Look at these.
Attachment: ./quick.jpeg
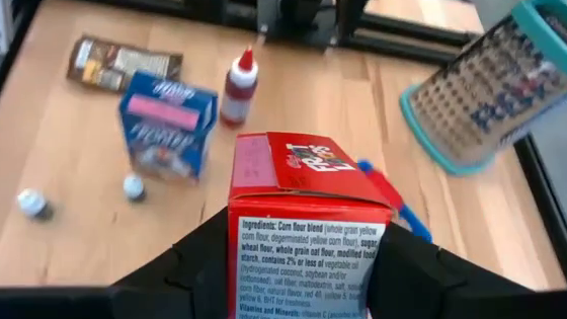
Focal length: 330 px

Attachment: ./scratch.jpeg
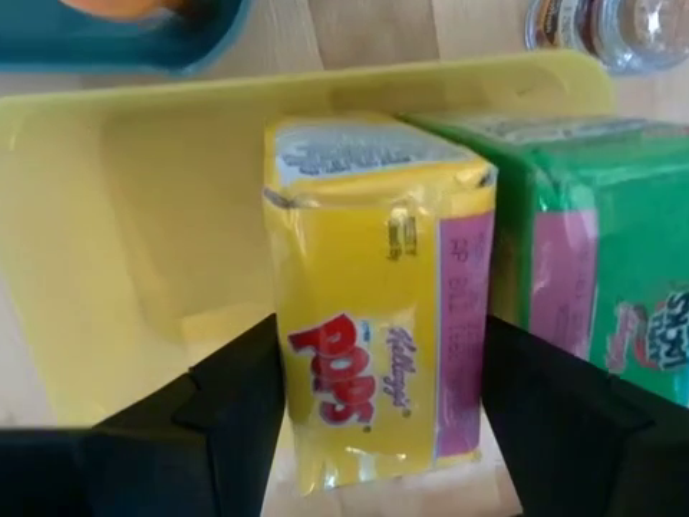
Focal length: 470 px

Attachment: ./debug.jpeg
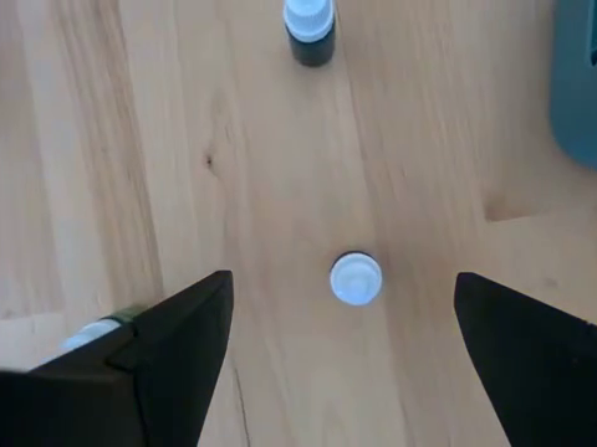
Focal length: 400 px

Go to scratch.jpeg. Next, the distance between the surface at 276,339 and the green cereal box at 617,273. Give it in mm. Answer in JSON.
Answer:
{"value_mm": 67}
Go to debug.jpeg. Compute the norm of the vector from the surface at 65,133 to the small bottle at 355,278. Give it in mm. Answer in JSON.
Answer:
{"value_mm": 145}
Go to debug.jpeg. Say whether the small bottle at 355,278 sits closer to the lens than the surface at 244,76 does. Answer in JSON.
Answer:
{"value": true}
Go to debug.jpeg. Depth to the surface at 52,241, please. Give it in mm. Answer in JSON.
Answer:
{"value_mm": 183}
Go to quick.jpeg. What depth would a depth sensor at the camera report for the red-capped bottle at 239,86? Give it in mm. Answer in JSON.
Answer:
{"value_mm": 346}
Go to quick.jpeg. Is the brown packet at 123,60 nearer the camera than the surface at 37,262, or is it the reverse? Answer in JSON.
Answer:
{"value": "surface at 37,262"}
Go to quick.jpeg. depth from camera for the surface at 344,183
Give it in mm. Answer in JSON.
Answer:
{"value_mm": 93}
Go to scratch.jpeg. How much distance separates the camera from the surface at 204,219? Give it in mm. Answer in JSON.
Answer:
{"value_mm": 203}
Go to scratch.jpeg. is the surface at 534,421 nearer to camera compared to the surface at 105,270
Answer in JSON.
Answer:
{"value": true}
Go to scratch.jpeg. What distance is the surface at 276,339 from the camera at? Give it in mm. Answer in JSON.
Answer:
{"value_mm": 90}
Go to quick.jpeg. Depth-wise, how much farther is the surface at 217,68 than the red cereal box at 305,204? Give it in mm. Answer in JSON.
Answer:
{"value_mm": 368}
